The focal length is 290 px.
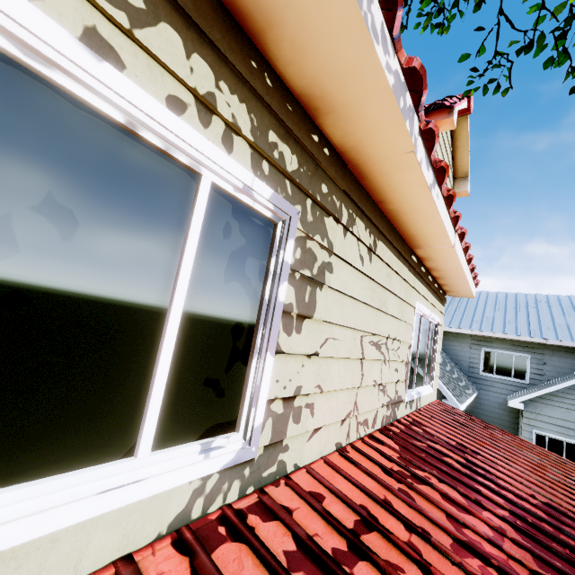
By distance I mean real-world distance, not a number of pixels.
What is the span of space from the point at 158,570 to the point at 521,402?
15.0 metres

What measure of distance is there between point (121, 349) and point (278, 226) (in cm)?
99

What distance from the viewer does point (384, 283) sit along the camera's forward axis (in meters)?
3.00

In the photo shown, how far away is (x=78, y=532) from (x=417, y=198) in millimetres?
2856

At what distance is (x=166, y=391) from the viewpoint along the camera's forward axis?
46.1 inches

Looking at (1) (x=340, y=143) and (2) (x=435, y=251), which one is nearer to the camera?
(1) (x=340, y=143)

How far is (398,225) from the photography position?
314 cm

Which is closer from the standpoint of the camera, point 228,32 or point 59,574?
point 59,574

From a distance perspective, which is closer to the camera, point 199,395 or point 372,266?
point 199,395

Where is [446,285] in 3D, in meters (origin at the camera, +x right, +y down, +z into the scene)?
(2.97, -0.04, 5.38)

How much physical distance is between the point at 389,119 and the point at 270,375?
1.63m

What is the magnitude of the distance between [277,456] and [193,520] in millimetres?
575

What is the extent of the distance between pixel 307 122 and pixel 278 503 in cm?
216

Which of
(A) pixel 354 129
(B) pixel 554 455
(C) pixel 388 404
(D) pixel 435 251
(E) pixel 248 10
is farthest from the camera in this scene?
(B) pixel 554 455

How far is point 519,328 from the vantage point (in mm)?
14625

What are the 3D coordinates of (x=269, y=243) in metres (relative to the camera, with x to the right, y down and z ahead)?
(-0.10, -0.25, 1.62)

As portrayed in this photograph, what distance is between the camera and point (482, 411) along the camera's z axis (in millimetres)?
14750

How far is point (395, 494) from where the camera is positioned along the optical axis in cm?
196

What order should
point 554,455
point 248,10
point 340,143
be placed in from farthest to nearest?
point 554,455 > point 340,143 > point 248,10

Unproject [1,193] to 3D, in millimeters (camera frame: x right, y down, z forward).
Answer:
(-759, -249, 763)

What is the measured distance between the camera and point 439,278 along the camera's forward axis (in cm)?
502

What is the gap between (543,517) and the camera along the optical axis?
235cm

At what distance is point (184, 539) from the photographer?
1.13 m
